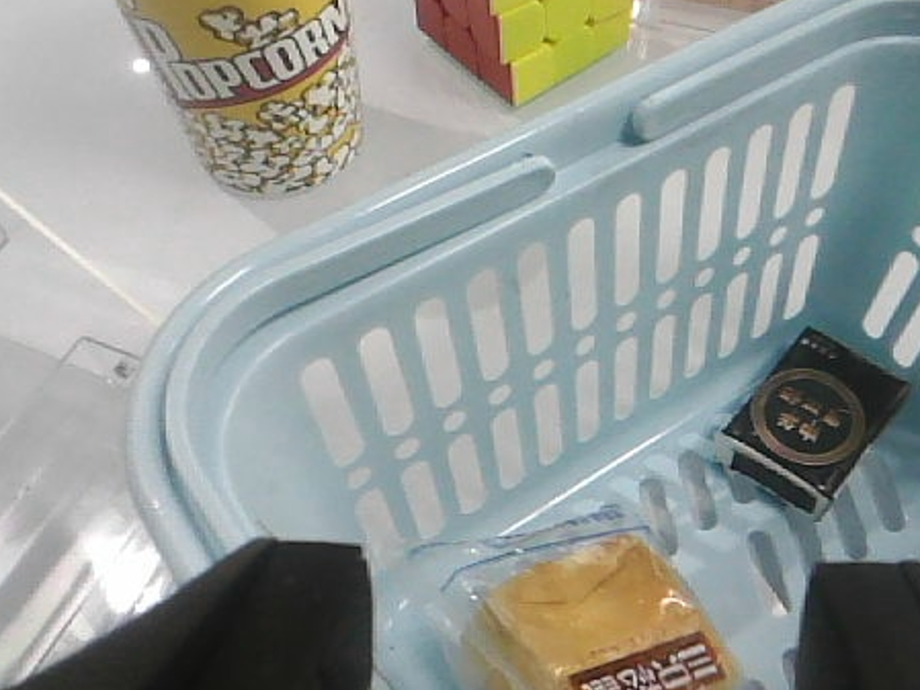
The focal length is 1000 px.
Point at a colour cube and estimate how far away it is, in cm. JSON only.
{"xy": [525, 13], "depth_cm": 52.0}
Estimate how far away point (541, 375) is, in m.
0.368
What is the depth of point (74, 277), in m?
0.496
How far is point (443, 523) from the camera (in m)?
0.396
